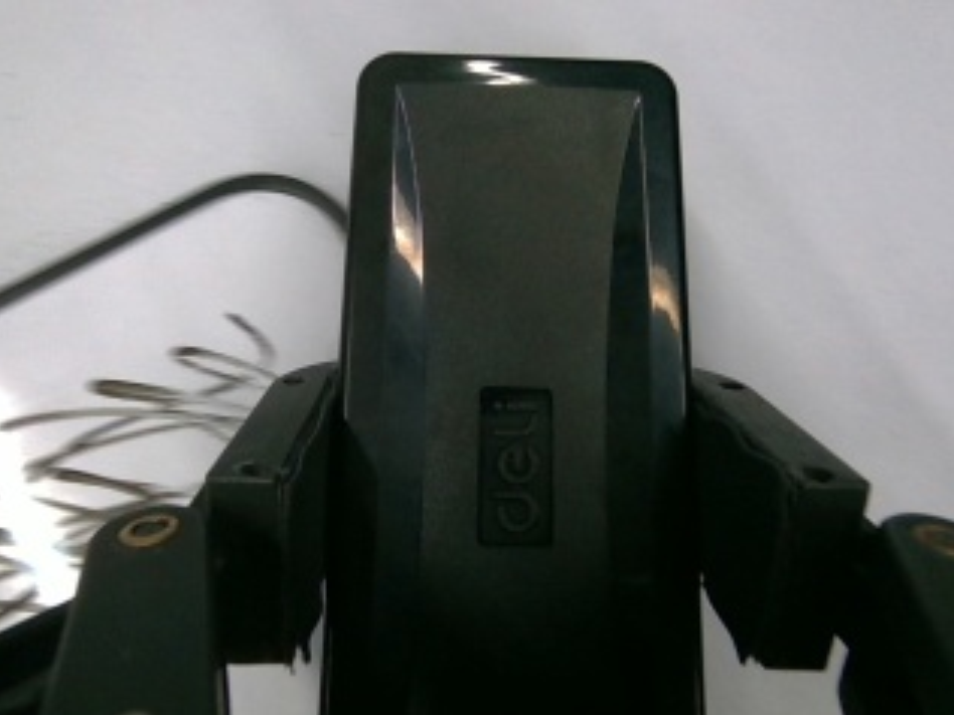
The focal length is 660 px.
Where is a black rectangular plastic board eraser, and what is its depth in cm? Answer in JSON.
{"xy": [514, 580], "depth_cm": 7.5}
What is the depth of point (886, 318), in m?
0.138
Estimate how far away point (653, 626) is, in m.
0.075
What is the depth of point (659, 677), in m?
0.074
